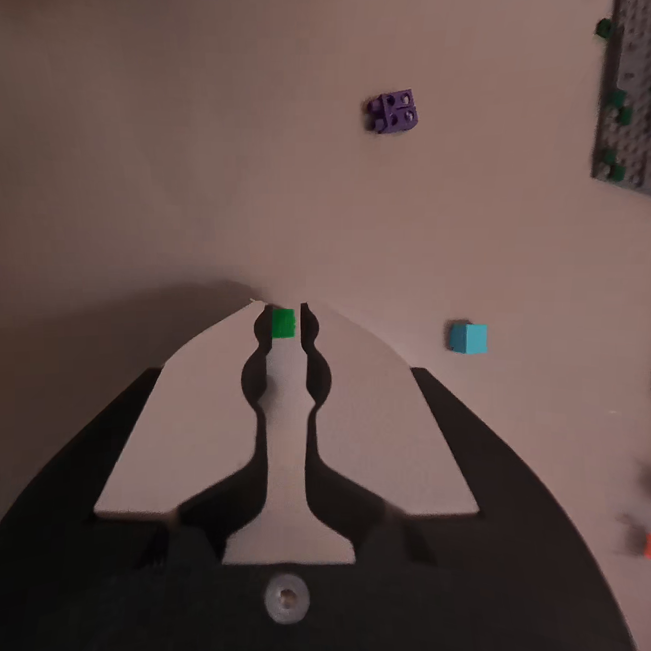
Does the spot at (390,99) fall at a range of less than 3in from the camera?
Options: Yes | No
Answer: No
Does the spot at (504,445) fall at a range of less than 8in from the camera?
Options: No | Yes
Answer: Yes
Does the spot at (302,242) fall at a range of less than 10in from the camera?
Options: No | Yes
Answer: Yes
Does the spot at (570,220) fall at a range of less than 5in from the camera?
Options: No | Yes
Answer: No
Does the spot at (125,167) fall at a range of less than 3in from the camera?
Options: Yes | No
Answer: No
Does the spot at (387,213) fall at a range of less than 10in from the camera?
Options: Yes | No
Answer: Yes
